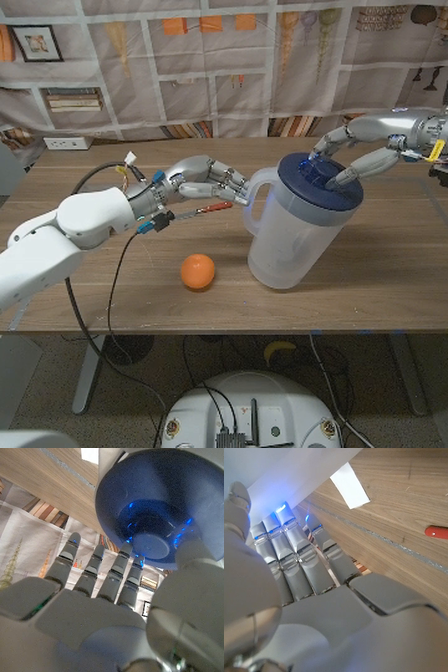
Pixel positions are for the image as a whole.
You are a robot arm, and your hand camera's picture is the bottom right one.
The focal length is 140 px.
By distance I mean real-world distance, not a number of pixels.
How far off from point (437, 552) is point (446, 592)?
12.7 centimetres

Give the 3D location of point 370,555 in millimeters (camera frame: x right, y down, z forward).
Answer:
(124, -16, 585)

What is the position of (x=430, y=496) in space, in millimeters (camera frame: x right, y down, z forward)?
(147, -95, 272)

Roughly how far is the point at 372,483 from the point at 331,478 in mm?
146

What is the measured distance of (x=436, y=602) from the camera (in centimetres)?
47.2

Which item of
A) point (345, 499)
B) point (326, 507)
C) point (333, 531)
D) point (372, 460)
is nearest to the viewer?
point (372, 460)

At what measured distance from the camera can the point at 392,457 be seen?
0.267 meters

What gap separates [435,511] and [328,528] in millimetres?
502

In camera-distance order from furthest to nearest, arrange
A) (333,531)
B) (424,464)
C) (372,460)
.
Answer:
(333,531) → (372,460) → (424,464)

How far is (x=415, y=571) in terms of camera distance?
0.444 metres

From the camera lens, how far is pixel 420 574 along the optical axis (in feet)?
1.426

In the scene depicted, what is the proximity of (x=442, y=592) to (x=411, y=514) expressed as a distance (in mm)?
220

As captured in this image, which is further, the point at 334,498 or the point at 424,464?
the point at 334,498

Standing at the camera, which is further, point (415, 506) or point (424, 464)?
point (415, 506)

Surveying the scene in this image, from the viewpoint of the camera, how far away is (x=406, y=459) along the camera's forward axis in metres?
0.257

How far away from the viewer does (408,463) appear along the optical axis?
0.848ft

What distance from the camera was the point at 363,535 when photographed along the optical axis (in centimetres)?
51.7

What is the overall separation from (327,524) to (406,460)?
47.4cm

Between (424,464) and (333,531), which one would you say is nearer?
(424,464)

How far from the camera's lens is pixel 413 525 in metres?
0.337

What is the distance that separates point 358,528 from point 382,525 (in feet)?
0.380

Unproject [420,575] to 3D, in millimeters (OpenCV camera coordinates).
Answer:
(219, 40, 443)

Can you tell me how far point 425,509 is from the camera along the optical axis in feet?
0.965
